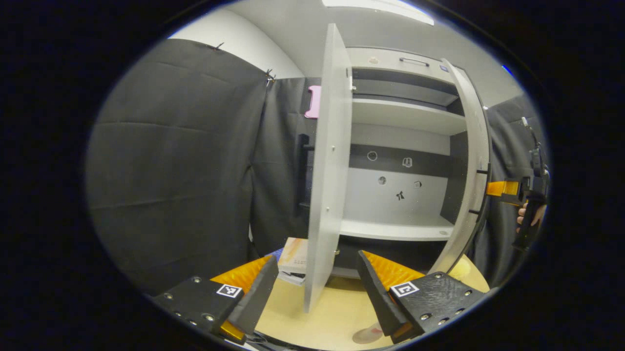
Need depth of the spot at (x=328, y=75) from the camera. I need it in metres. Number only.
0.186

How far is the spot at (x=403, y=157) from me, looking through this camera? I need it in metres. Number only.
0.638

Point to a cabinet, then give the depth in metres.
(x=400, y=146), 0.639 metres

